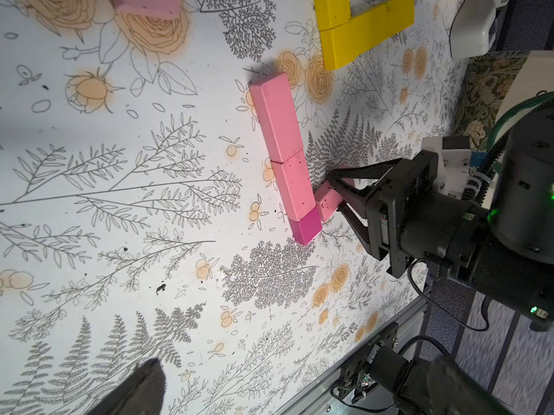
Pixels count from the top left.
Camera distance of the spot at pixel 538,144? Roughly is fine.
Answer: It's roughly 13 cm from the lens.
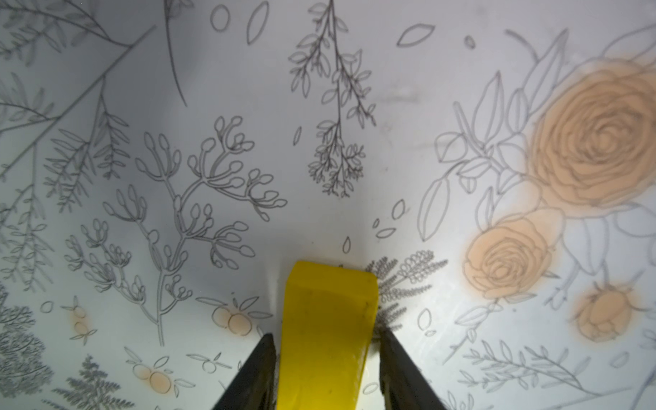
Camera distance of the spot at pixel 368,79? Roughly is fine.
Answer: It's roughly 7 cm from the lens.
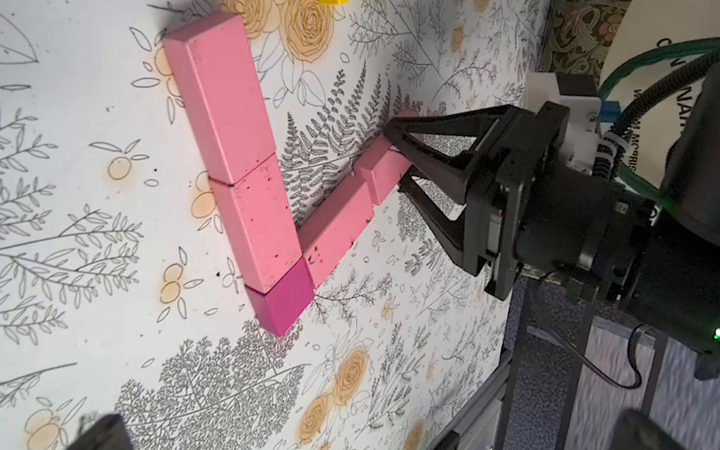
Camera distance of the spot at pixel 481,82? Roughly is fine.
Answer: It's roughly 43 cm from the lens.
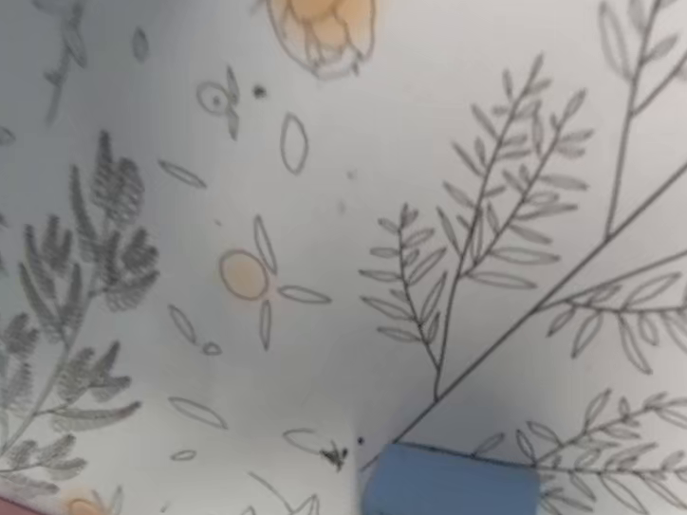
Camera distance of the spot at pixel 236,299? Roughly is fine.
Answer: It's roughly 12 cm from the lens.
